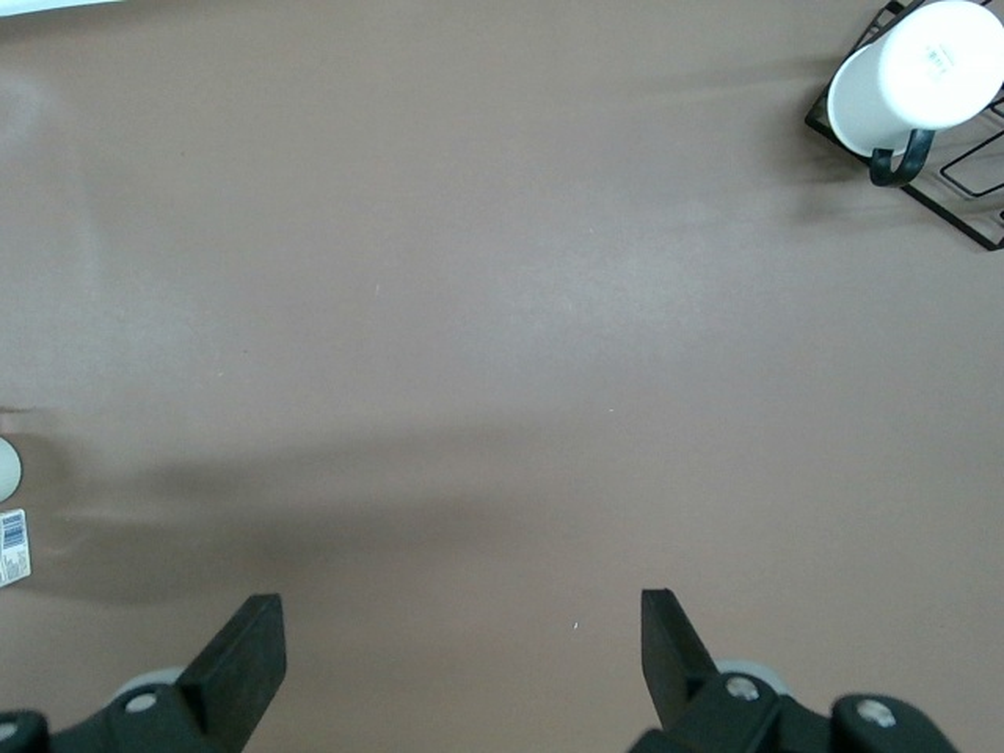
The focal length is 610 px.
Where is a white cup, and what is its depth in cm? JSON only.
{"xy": [927, 71], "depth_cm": 43.5}
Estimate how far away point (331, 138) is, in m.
0.603
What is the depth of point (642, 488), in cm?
61.0
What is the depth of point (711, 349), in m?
0.598
